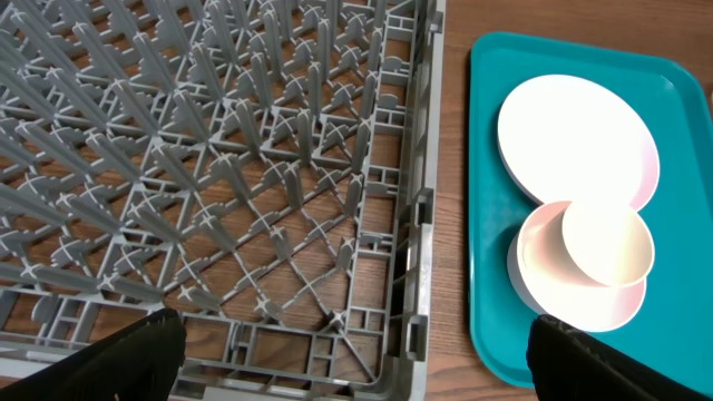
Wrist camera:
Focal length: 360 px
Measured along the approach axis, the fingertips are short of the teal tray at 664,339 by 188mm.
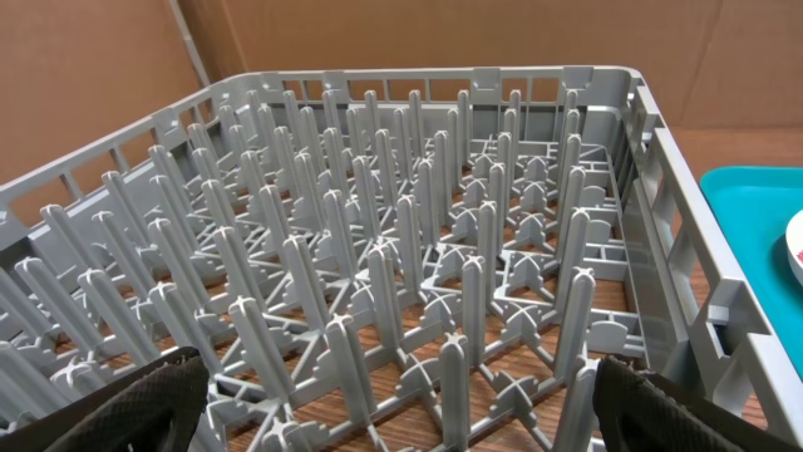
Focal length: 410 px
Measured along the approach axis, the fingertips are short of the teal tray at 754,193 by 285mm.
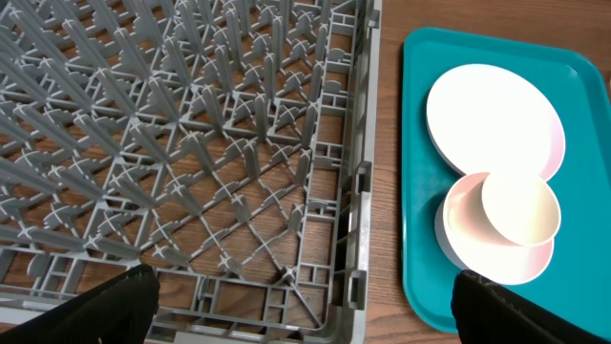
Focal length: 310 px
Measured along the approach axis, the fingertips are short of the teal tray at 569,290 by 188mm.
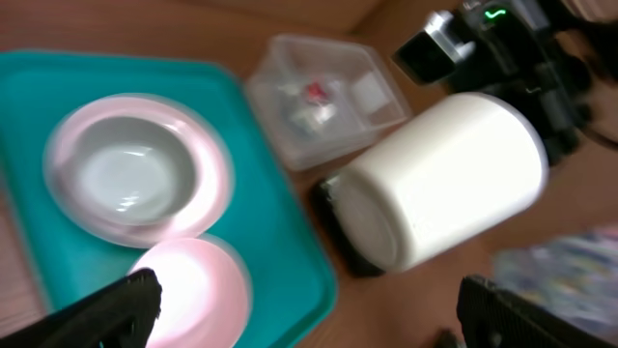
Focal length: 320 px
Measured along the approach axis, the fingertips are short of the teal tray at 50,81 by 280mm.
